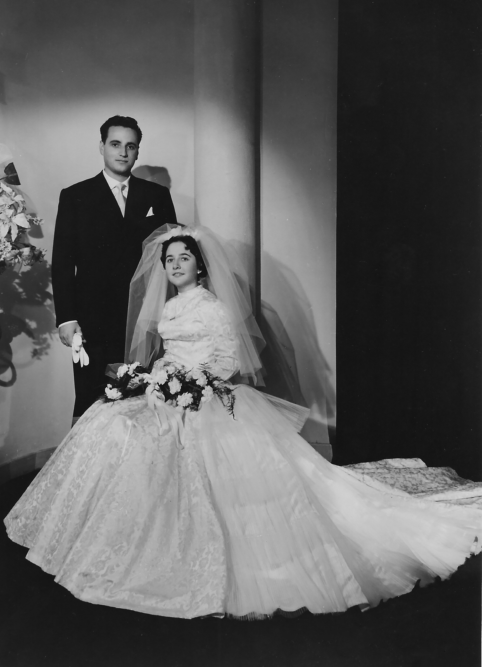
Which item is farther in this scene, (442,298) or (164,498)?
(442,298)

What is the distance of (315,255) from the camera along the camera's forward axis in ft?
12.8

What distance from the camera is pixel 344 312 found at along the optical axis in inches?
150

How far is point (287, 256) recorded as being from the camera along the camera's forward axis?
153 inches

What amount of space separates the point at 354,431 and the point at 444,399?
29.1 inches

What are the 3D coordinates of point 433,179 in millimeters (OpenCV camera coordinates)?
(1176, -941, 3191)

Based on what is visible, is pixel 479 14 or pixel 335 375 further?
pixel 335 375

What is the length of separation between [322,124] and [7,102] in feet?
7.23

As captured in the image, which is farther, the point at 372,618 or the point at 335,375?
the point at 335,375

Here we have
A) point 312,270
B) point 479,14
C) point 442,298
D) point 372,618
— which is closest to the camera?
point 372,618

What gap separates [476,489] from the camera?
9.58 feet

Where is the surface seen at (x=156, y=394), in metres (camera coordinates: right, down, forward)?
(-0.44, 0.31, 2.71)

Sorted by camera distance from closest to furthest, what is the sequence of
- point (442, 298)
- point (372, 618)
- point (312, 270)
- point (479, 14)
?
point (372, 618), point (479, 14), point (442, 298), point (312, 270)

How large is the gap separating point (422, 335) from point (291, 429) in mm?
1174

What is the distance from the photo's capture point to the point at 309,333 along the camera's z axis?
391 cm

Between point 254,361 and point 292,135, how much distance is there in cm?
182

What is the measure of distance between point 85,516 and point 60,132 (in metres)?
2.66

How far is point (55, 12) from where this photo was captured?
3.63 meters

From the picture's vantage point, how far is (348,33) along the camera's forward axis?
11.6 feet

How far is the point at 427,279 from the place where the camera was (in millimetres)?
3305

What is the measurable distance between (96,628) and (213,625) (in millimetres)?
477

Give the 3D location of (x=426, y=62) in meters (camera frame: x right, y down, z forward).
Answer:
(1.11, -1.63, 3.15)

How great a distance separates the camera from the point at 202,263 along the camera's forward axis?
308 cm
